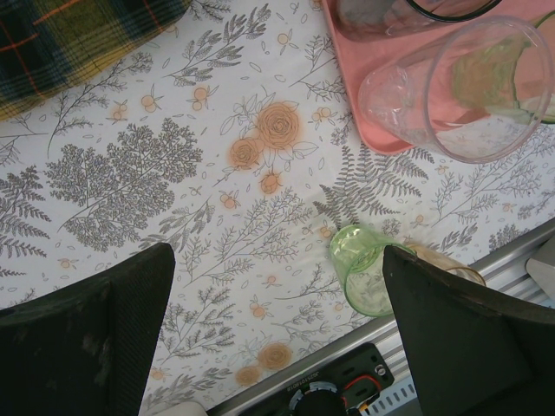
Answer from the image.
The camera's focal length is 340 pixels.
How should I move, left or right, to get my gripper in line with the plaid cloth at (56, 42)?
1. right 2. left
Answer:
2. left
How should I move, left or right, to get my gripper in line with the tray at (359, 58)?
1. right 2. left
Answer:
1. right
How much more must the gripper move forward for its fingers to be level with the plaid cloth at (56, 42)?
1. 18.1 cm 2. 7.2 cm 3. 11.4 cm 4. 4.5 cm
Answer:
1. 18.1 cm
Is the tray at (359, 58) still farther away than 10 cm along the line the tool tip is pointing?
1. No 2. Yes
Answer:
2. Yes
